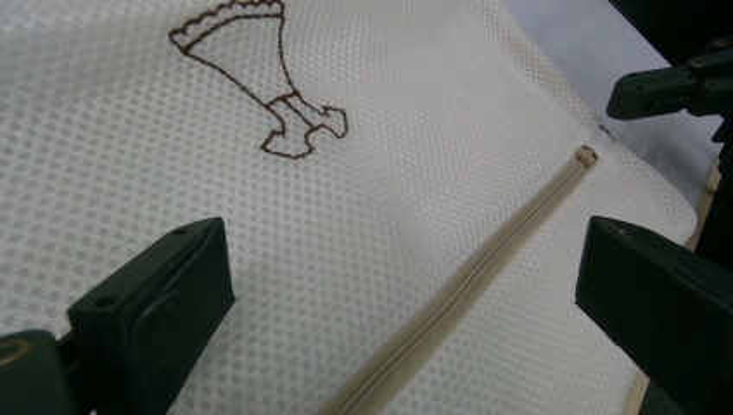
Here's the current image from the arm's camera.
### Estimate depth: the point at (650, 31).
1) 40.4 cm 2) 68.2 cm
1)

### Depth reading at the zipper at (484, 279)?
1) 32.5 cm 2) 16.1 cm
2)

### How far is the zipper at (484, 279) away from the point at (624, 236)?
1) 39.4 cm 2) 8.4 cm 3) 18.2 cm
2)

